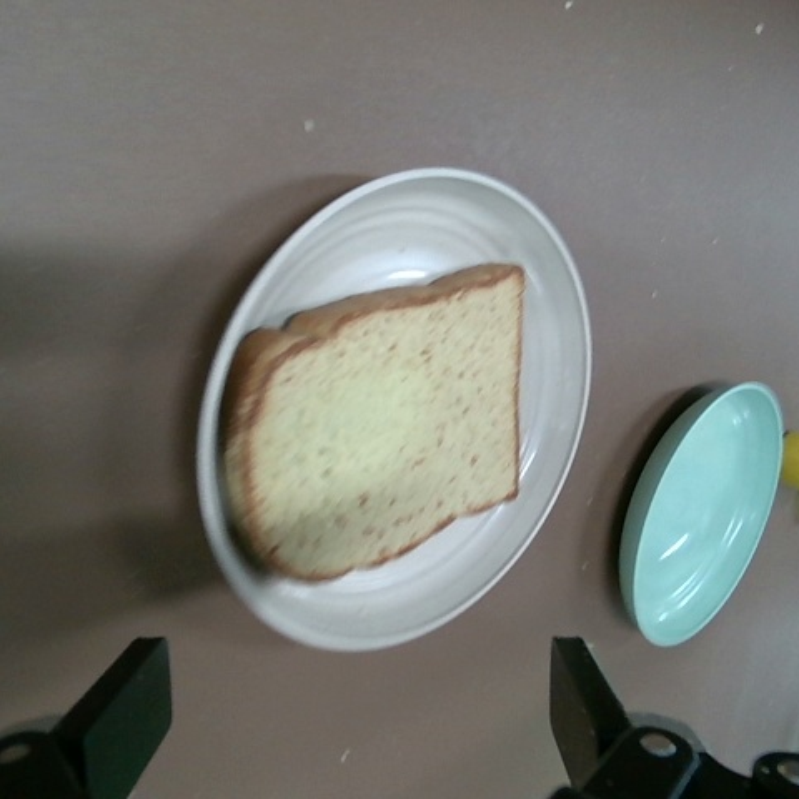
Would a person carrying the blue plate at (x=703, y=498) over to the bread slice have to move it toward the right or the left side of the photo?
[1] left [2] right
Answer:
[1]
Is the bread slice supposed to come closer to the camera or go farther from the camera to get to the blue plate at (x=703, y=498)?
[1] closer [2] farther
Answer:
[2]
